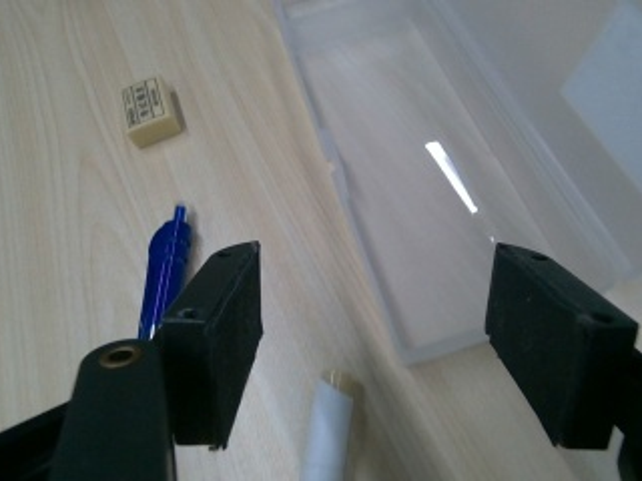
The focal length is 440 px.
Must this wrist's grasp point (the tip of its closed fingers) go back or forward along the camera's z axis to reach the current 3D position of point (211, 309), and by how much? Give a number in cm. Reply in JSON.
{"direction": "back", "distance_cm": 4.0}

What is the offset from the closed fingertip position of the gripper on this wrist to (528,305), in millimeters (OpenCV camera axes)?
(27, 6, -31)

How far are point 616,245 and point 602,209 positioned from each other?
1.2 cm

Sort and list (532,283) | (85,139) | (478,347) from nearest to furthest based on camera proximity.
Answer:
1. (532,283)
2. (478,347)
3. (85,139)

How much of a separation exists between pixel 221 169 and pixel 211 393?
144 mm

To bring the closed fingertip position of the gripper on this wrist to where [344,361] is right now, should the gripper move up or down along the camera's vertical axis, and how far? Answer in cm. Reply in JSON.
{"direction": "down", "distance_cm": 3.6}

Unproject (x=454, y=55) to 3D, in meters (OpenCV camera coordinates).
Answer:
(0.065, -0.091, 0.210)

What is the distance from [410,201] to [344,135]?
0.046 m

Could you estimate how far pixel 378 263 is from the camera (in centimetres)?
16.7

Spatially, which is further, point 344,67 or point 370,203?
point 344,67

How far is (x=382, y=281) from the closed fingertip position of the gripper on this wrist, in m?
0.053

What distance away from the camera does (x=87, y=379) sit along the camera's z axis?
0.061 metres

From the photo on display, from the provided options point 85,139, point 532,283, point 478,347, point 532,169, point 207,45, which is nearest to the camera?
point 532,283

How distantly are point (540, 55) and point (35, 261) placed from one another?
0.812ft

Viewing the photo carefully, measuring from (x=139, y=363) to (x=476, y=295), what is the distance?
0.122 m

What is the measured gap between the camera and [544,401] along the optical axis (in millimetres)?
76

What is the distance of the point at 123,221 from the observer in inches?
7.63

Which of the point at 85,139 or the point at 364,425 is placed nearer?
the point at 364,425

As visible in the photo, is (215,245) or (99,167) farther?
(99,167)

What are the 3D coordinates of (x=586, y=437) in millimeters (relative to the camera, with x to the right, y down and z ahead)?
(44, 33, 70)

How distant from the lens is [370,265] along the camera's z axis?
0.167 m

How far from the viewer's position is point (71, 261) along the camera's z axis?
188 millimetres

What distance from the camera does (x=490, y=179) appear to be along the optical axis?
0.577ft

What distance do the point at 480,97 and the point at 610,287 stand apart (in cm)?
9.9

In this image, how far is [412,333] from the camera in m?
0.152

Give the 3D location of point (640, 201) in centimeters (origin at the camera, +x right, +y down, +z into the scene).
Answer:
(9.3, -1.1, 12.3)

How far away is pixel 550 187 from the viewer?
0.170 meters
